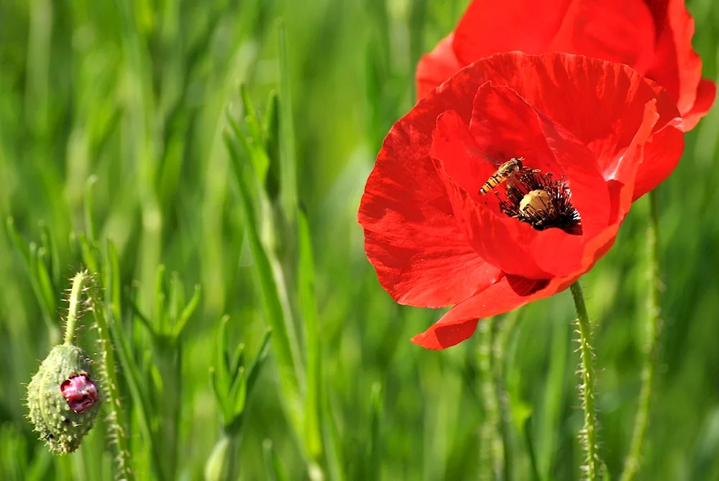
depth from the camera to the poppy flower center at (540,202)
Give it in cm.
26.9
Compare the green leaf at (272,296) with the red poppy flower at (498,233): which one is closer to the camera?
red poppy flower
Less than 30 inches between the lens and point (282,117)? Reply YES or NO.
YES.
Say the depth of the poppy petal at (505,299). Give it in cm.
24.0
